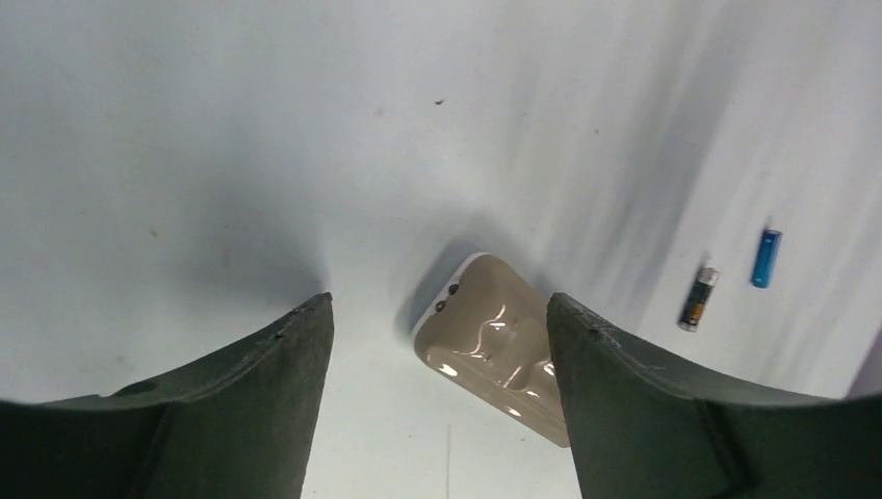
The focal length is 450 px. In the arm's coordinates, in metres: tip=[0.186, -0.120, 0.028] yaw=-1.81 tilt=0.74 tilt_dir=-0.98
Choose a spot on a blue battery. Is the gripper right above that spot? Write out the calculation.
Blue battery: at (767, 258)
Going straight down, the gripper lands at: (407, 283)
Offset right in the picture ≈ 0.284 m
Offset up in the picture ≈ -0.046 m (measured in the arm's xy plane; from this camera angle, the point appears above the landing spot)
Picture right, in the arm's axes = (cos(yaw), sin(yaw)) = (cos(-1.81), sin(-1.81)) = (-0.237, -0.972)
Picture up, in the arm's axes = (-sin(yaw), cos(yaw)) = (0.972, -0.237)
Move = offset right × picture right + offset up × picture up = 0.284 × (-0.237, -0.972) + (-0.046) × (0.972, -0.237) = (-0.112, -0.265) m
Target = tip + move = (0.186, -0.120) + (-0.112, -0.265) = (0.074, -0.385) m
Distance to move = √((-0.112)² + (-0.265)²) = 0.288 m
Lined up (within 0.02 m)? 0.288 ≥ 0.02, so no
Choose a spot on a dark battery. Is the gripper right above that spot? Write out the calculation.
Dark battery: at (700, 296)
Going straight down, the gripper lands at: (407, 283)
Offset right in the picture ≈ 0.205 m
Offset up in the picture ≈ -0.057 m
Picture right, in the arm's axes = (cos(yaw), sin(yaw)) = (cos(-1.81), sin(-1.81)) = (-0.237, -0.972)
Picture up, in the arm's axes = (-sin(yaw), cos(yaw)) = (0.972, -0.237)
Move = offset right × picture right + offset up × picture up = 0.205 × (-0.237, -0.972) + (-0.057) × (0.972, -0.237) = (-0.104, -0.186) m
Target = tip + move = (0.186, -0.120) + (-0.104, -0.186) = (0.082, -0.306) m
Distance to move = √((-0.104)² + (-0.186)²) = 0.213 m
Lined up (within 0.02 m)? 0.213 ≥ 0.02, so no
